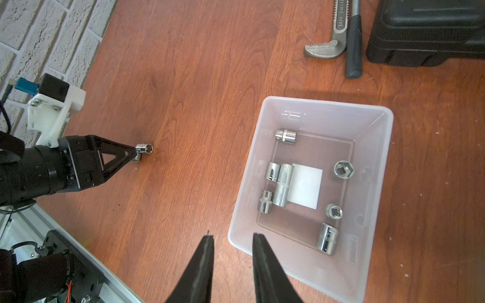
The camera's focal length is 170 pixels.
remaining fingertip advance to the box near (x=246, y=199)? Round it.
0.08 m
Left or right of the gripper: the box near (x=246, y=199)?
right
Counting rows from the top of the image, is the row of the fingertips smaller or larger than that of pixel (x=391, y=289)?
smaller
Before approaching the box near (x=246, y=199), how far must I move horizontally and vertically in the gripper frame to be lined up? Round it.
0.01 m to the right; 0.04 m down
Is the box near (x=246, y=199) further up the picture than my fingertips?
yes
